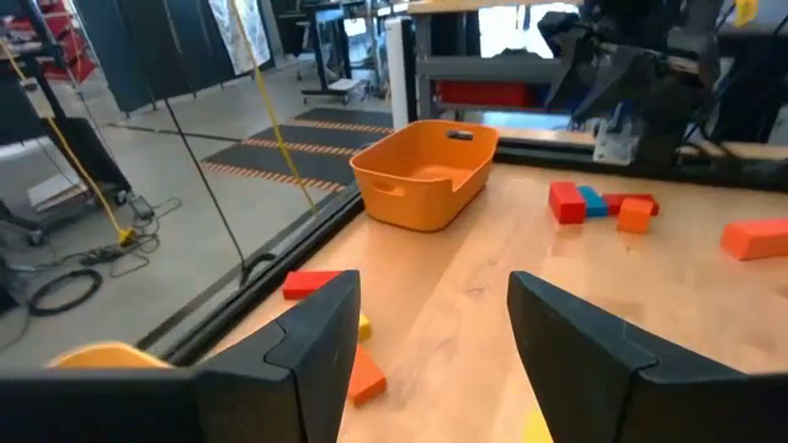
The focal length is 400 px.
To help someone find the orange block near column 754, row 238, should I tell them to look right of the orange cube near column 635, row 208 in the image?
yes

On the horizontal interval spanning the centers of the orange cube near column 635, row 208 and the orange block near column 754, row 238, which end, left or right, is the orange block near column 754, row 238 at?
right

